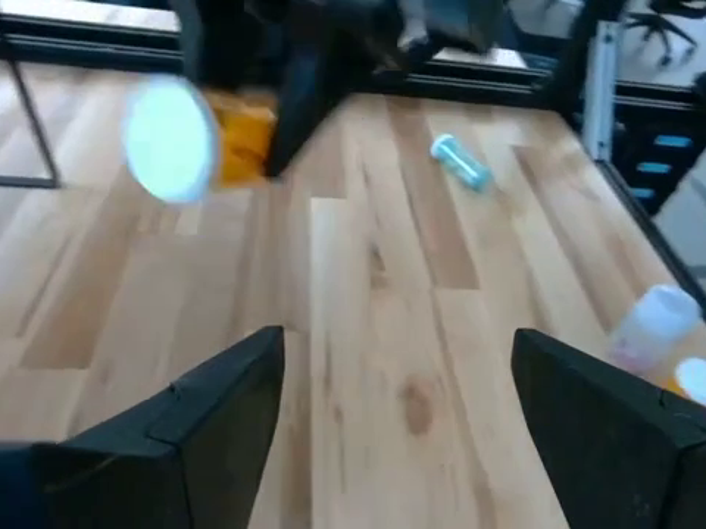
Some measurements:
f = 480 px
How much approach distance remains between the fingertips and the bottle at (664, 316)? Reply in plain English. The along-axis distance from the fingertips to the bottle at (664, 316) works out to 17.6 centimetres.
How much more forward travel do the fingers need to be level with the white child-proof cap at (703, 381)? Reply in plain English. Along the tool axis, the white child-proof cap at (703, 381) sits beyond the tool tip by 13.2 centimetres.
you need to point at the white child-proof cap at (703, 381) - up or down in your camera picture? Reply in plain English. For the fingers to point right at the white child-proof cap at (703, 381), the wrist-cam view says move down.
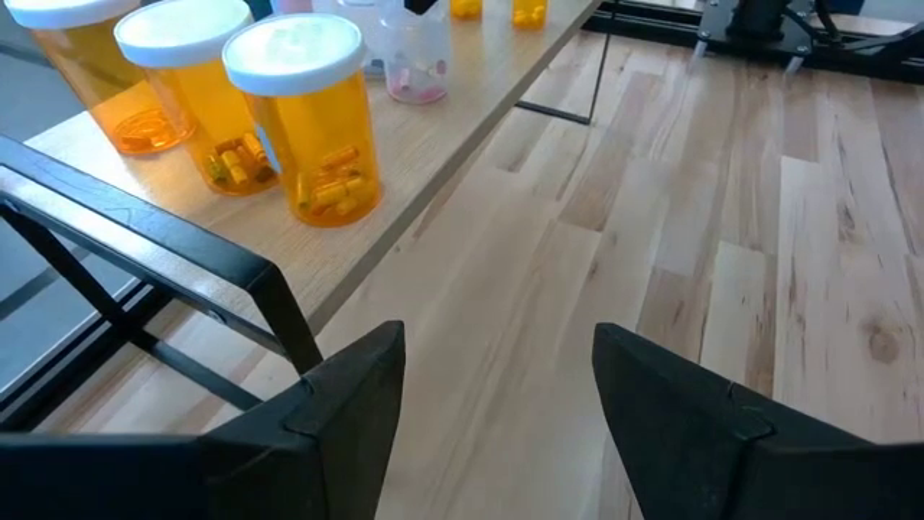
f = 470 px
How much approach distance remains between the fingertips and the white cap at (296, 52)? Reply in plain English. The along-axis distance from the fingertips to the white cap at (296, 52) works out to 6.1 centimetres.
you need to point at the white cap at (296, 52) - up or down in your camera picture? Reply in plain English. For the fingers to point right at the white cap at (296, 52), the wrist-cam view says move up.
